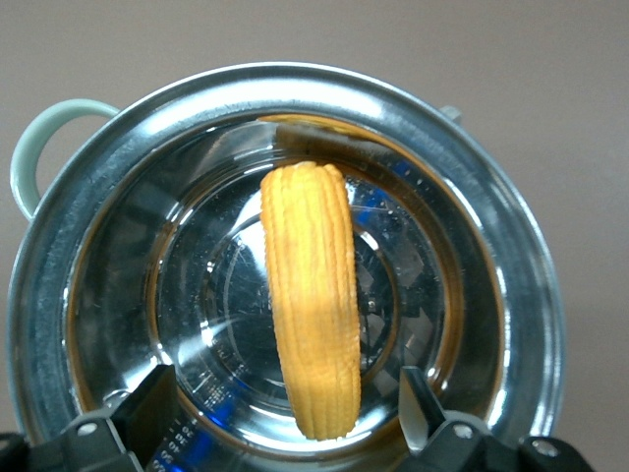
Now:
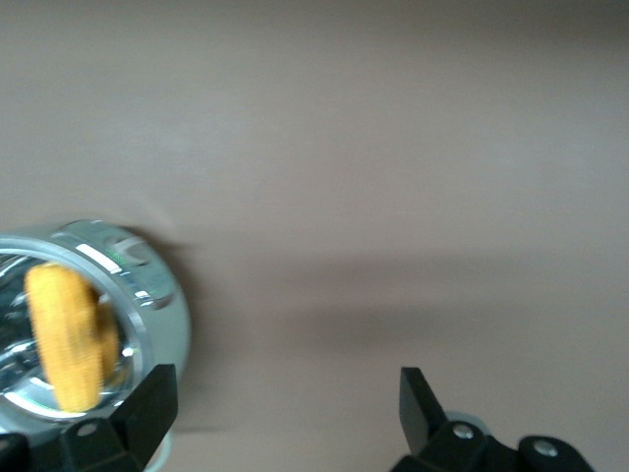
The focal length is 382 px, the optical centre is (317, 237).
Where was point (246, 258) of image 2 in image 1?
[549, 194]
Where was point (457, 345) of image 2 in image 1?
out of view
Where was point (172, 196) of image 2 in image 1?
[429, 100]
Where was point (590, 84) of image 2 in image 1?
out of view
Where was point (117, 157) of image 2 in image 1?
[347, 48]
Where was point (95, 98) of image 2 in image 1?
out of view
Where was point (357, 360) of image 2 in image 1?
out of view
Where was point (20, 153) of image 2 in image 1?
[212, 53]
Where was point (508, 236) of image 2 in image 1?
out of view
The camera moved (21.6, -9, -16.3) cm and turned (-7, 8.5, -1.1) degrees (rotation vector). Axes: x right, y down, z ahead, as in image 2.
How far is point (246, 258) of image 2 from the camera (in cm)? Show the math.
Same point in image 1: (549, 194)
Lens distortion: small
With the camera's turn undone = (549, 194) rotated by (7, -8.5, 1.1) degrees = (482, 155)
Disparity in x = 482 - 246 = 236 px
Pixels from centre = 482 - 317 = 165 px
Depth = (focal length * move right - pixels from centre * move ahead) / disparity = (382 * 21.6 - 165 * (-16.3)) / 236 = (8251.2 - (-2689.5)) / 236 = 10940.7 / 236 = 46.4 cm
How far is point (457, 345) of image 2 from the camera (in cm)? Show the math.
Same point in image 1: out of view, so can't triangulate
Estimated depth ~ 48.9 cm
